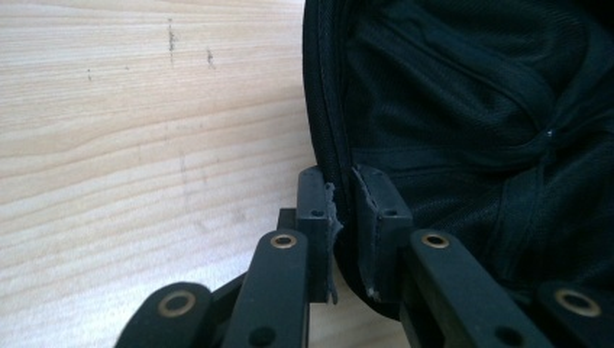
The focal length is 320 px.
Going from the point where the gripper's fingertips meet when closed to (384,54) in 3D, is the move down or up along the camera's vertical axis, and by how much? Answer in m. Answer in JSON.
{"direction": "up", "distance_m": 0.048}

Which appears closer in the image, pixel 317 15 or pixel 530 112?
pixel 317 15

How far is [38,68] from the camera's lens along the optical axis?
0.166m

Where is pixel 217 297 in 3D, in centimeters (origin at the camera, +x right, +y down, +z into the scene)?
(-1.8, 2.5, 6.3)

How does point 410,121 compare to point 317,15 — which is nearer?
point 317,15

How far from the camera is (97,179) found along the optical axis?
14.0 centimetres

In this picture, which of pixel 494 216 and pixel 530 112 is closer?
pixel 494 216

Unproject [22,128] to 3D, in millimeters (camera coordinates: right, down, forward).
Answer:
(-135, -22, 148)

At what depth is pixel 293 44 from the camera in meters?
0.196

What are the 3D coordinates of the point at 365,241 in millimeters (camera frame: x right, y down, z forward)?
(16, 18, 85)

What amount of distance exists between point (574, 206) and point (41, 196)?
219mm

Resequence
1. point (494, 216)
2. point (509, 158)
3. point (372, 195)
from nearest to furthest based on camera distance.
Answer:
point (372, 195) → point (494, 216) → point (509, 158)

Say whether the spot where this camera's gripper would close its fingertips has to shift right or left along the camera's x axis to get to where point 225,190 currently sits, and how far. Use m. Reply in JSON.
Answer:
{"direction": "left", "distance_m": 0.042}

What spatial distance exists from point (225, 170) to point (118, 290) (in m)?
0.064

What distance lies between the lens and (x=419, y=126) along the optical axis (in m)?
0.146

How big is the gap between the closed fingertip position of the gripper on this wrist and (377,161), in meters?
0.042

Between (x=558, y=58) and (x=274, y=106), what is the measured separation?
13.6cm

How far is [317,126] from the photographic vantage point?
0.316 feet

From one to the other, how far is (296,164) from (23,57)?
15.9 cm

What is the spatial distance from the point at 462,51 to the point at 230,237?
0.133 meters

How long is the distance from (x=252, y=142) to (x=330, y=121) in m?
0.071

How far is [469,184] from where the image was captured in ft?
0.445

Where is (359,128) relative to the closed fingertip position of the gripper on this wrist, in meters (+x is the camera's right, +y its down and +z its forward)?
(0.019, -0.016, 0.037)

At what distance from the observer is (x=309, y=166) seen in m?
0.155

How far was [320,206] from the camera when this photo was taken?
8.2 centimetres

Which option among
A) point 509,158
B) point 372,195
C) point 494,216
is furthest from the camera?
point 509,158

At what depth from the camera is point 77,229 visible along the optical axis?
129 millimetres
